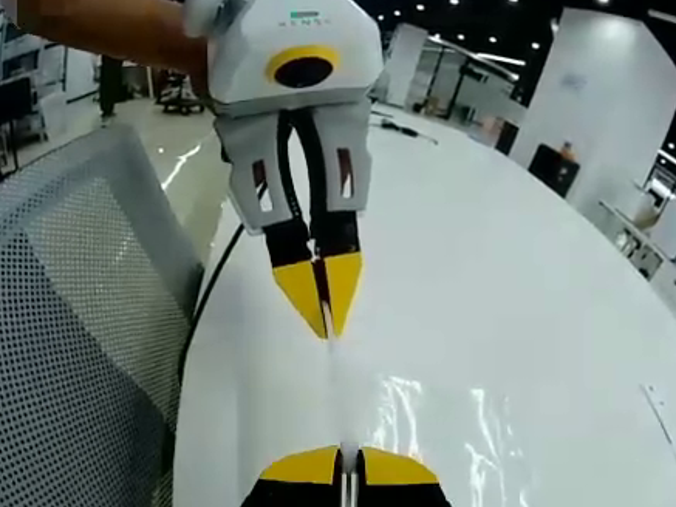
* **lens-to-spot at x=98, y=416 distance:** 135 millimetres
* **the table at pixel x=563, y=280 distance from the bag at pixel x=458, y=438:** 440 millimetres
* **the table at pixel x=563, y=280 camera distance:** 496 millimetres
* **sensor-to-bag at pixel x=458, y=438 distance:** 211 millimetres
